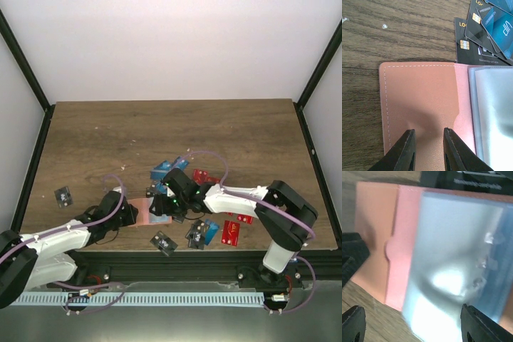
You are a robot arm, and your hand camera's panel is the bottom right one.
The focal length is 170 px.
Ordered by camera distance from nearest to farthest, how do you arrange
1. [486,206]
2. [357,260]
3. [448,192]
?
[486,206]
[448,192]
[357,260]

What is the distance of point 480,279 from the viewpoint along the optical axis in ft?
0.33

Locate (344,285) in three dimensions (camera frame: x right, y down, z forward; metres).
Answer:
(-0.068, 0.024, 0.135)

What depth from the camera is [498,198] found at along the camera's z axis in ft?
0.33

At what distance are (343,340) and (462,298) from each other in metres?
0.07

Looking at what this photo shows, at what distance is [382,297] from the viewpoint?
15.7 centimetres

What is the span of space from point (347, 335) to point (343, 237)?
10.1 cm

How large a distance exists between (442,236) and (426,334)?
6.7 centimetres

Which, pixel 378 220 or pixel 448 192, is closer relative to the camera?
pixel 448 192

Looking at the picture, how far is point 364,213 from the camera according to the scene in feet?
0.50

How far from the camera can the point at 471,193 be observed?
0.11 m

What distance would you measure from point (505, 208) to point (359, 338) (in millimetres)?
103

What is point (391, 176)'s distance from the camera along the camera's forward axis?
0.14 meters

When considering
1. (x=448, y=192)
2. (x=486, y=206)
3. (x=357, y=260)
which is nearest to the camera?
(x=486, y=206)

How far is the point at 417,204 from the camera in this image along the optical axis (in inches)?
4.84

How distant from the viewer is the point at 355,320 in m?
0.08

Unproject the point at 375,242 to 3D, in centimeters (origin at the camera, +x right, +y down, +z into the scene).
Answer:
(-4.7, -1.2, 15.0)

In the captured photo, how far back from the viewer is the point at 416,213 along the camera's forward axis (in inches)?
4.89

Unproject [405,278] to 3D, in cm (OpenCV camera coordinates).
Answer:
(-1.8, 1.8, 13.9)

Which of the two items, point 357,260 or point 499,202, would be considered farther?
point 357,260

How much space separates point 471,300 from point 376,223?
9.9 cm

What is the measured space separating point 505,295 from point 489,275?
0.048 feet
